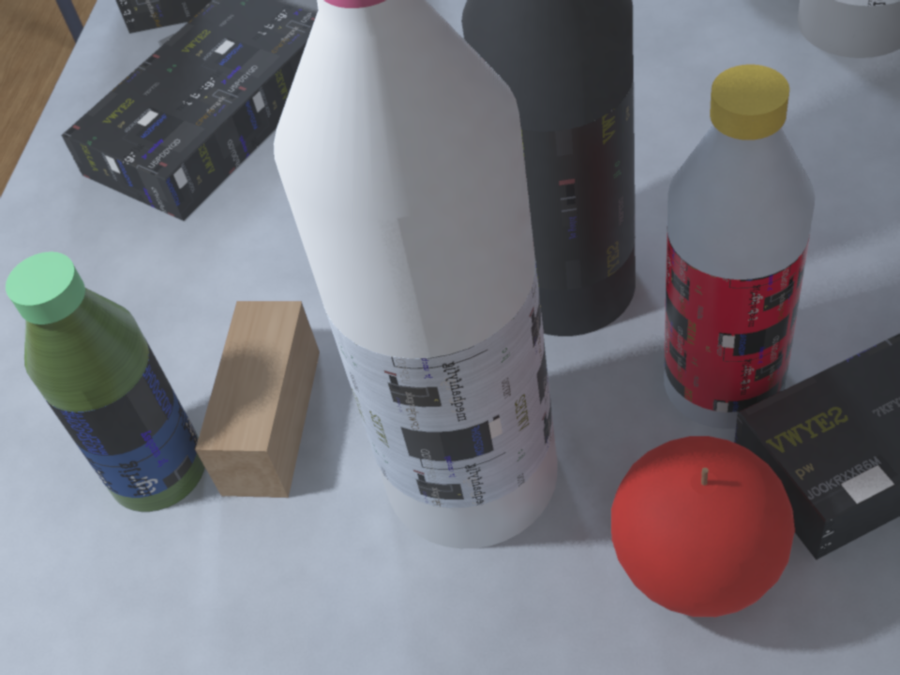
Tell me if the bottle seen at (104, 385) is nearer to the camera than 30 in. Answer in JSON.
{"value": true}
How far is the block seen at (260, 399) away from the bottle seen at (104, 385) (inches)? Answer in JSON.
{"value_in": 3}
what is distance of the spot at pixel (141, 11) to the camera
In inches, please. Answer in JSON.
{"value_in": 34}
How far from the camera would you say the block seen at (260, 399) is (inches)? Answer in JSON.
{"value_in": 23}
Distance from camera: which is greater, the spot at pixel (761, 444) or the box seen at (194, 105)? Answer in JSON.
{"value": "box seen at (194, 105)"}
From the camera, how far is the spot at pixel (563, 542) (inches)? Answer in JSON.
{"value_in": 22}
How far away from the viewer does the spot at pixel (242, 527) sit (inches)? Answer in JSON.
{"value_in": 24}
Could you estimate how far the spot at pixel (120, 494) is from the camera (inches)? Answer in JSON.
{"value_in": 24}
